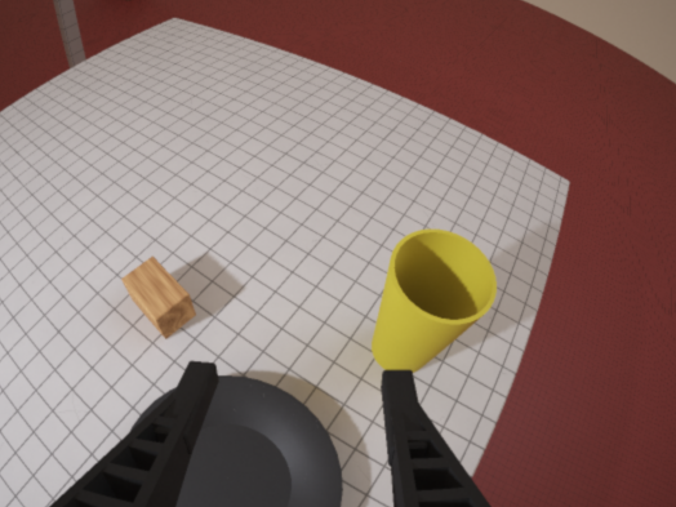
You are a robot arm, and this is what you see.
Judging by eye, pixel <112, 290> is 0.336 m from the camera.
The picture puts the cup @ <435, 288> at a depth of 0.309 m.
The distance from the camera to the block @ <159, 297> is 0.301 m.
The depth of the plate @ <256, 476> is 0.261 m.
Taking depth into account, the plate @ <256, 476> and the block @ <159, 297> are 0.154 m apart.
